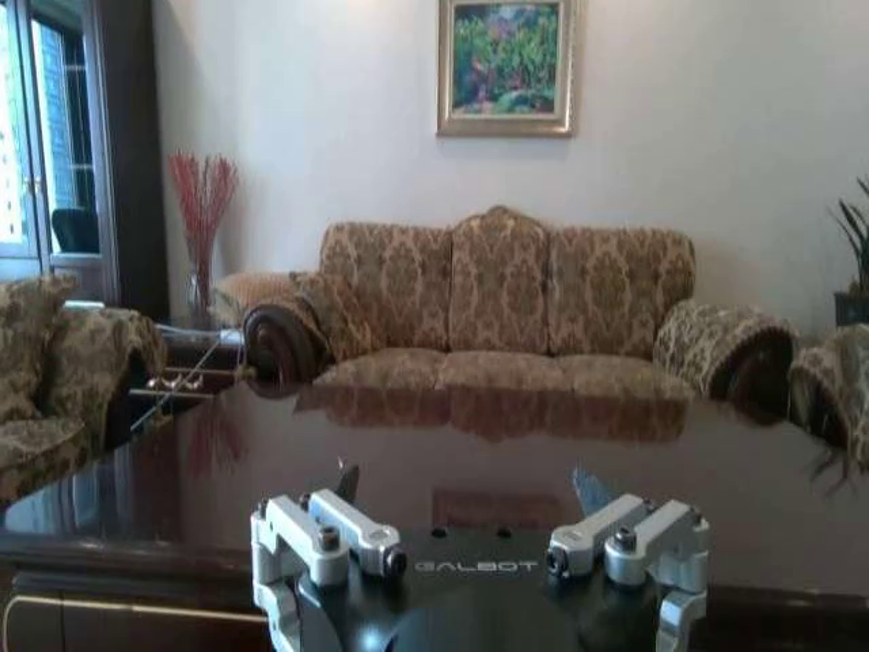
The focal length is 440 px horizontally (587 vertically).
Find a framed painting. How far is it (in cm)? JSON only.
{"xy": [505, 65], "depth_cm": 263.3}
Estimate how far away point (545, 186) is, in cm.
268.8
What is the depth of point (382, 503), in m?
0.794
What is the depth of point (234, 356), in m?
2.071
